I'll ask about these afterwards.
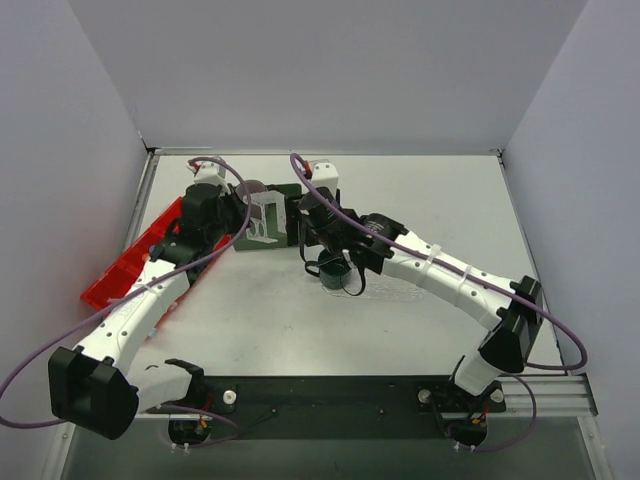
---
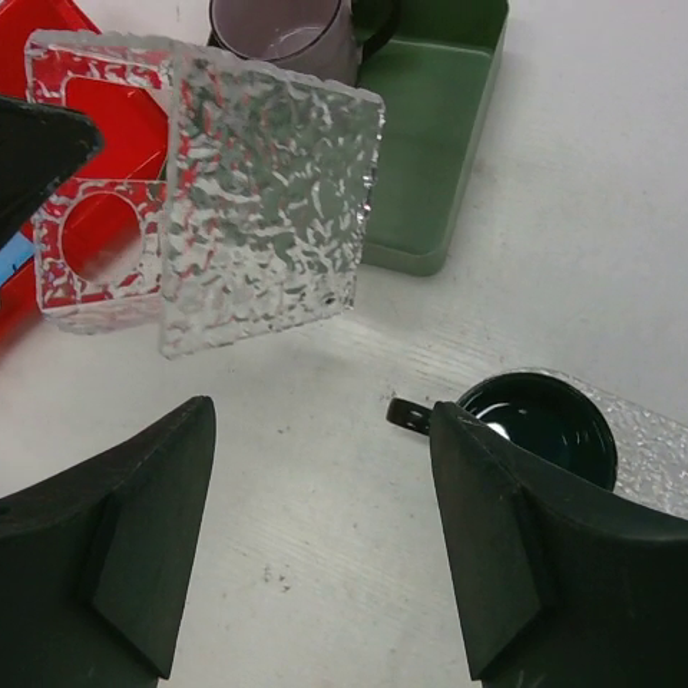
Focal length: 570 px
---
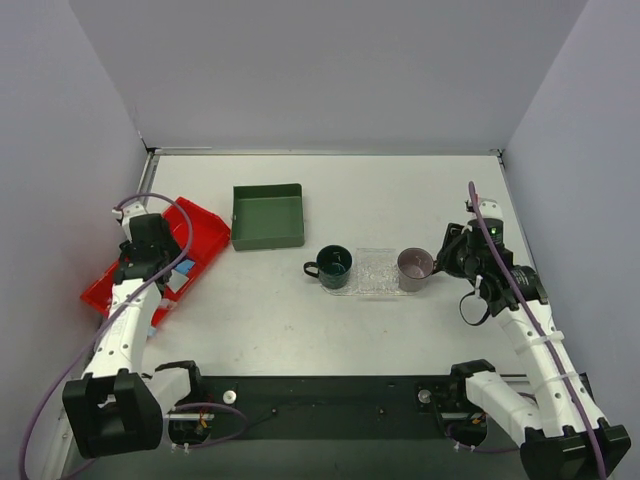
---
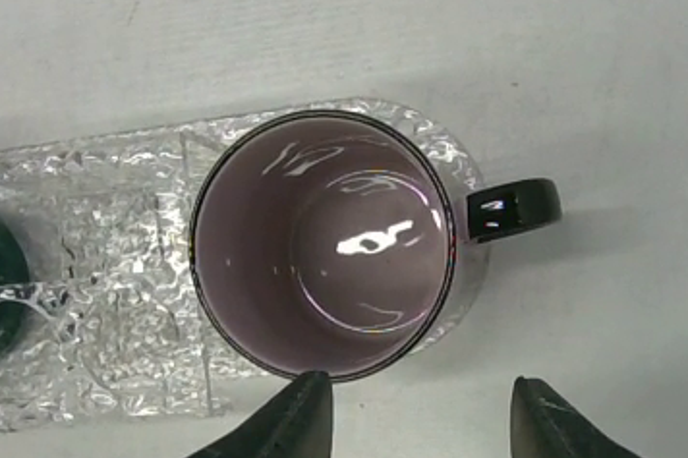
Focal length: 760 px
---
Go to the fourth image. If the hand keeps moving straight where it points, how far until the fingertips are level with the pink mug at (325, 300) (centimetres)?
12.2 cm.
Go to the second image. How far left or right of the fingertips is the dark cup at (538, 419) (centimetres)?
13.0 cm to the right.
